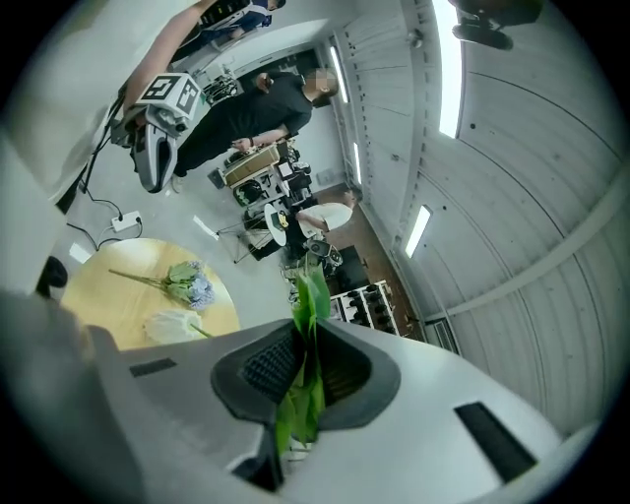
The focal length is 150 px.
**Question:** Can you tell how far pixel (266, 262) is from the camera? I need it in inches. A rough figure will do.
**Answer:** 101 inches.

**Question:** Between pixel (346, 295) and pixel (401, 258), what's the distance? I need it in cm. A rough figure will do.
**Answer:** 189 centimetres.

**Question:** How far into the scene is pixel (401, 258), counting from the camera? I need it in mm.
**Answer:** 3626 millimetres.

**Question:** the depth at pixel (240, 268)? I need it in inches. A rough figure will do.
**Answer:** 72 inches.

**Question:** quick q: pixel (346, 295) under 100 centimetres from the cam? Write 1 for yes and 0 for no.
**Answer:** 0

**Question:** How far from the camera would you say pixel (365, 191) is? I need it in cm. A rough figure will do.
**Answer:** 449 centimetres.

